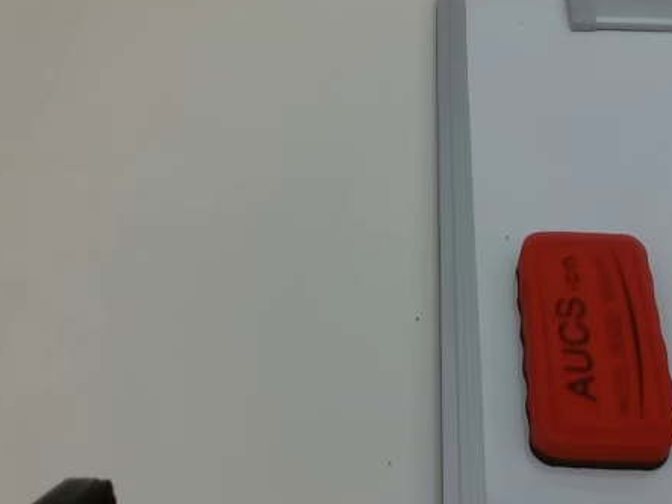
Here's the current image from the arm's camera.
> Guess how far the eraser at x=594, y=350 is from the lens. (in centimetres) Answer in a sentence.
I'd estimate 38.1 centimetres.
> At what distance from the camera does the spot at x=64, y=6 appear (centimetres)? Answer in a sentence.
Its depth is about 57.0 centimetres.
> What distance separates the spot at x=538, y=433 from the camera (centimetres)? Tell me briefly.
Somewhere near 36.5 centimetres.
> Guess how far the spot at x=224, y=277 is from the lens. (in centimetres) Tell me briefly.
Roughly 43.5 centimetres.
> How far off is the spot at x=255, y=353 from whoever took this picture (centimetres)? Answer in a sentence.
The camera is 40.7 centimetres from the spot at x=255, y=353.
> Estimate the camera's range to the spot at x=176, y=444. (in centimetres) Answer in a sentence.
It's roughly 38.0 centimetres from the lens.
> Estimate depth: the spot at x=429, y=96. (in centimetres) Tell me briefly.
51.5 centimetres or so.
